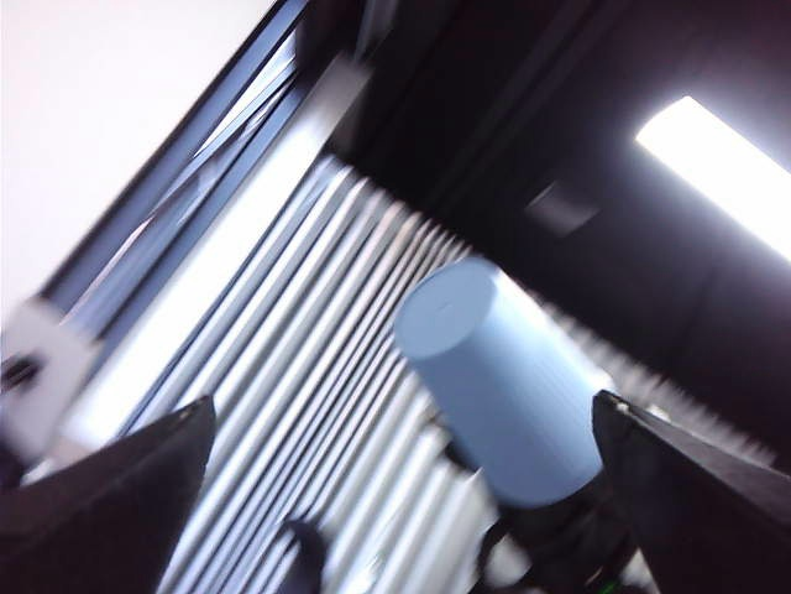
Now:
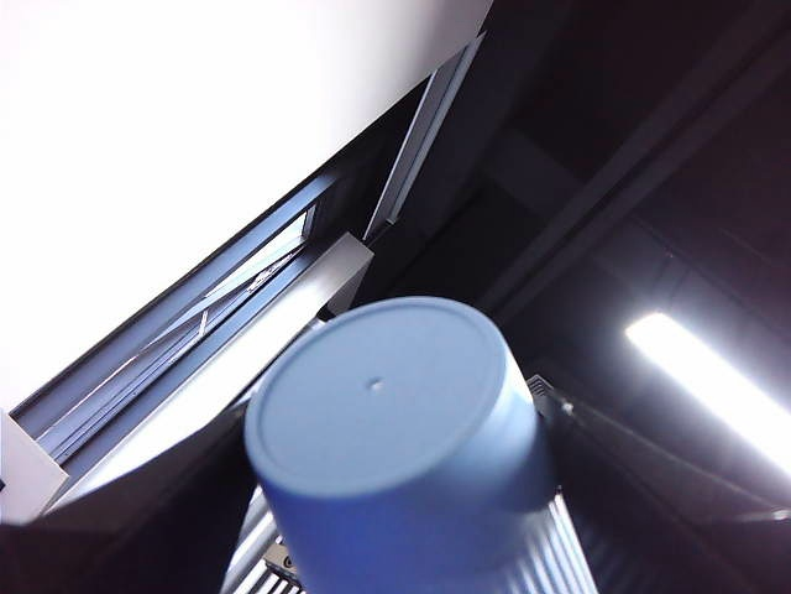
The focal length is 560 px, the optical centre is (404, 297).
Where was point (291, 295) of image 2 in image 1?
[289, 135]
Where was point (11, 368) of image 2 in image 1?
[20, 255]
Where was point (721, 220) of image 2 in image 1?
out of view
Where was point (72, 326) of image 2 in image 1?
[66, 206]
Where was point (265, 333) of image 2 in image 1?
[266, 183]
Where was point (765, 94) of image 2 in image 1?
out of view
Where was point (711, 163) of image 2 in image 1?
out of view
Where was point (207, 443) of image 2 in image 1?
on the gripper
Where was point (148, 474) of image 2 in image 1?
on the gripper
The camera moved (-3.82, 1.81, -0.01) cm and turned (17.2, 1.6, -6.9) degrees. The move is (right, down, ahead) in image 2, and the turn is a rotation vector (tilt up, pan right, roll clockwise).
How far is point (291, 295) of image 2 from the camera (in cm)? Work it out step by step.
Match in image 1: (289, 135)
Lens distortion: small
With the camera's turn undone = (289, 135) rotated by (-17.2, -1.6, 6.9) degrees = (287, 294)
Shift in x = 287 - 291 = -4 px, too small to triangulate
Estimated depth ≈ 314.4 cm
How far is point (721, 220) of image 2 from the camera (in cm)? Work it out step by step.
Match in image 1: out of view, so can't triangulate
Estimated depth ≈ 216.7 cm
